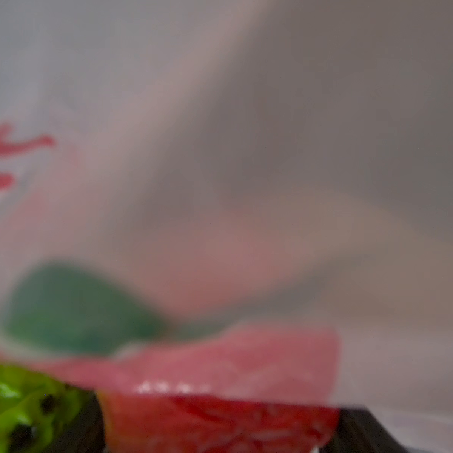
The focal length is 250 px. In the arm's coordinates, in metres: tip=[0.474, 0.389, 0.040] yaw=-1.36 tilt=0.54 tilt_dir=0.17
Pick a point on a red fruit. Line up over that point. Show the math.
Red fruit: at (148, 423)
Going straight down, the gripper lands at: (231, 354)
Offset right in the picture ≈ -0.022 m
Offset up in the picture ≈ 0.003 m
Picture right, in the arm's axes = (cos(yaw), sin(yaw)) = (cos(-1.36), sin(-1.36)) = (0.209, -0.978)
Picture up, in the arm's axes = (-sin(yaw), cos(yaw)) = (0.978, 0.209)
Move = offset right × picture right + offset up × picture up = -0.022 × (0.209, -0.978) + 0.003 × (0.978, 0.209) = (-0.002, 0.022) m
Target = tip + move = (0.474, 0.389) + (-0.002, 0.022) = (0.472, 0.411) m
Length of the move = √((-0.002)² + 0.022²) = 0.022 m
Lined up before the move (within 0.02 m)? 0.022 ≥ 0.02, so no
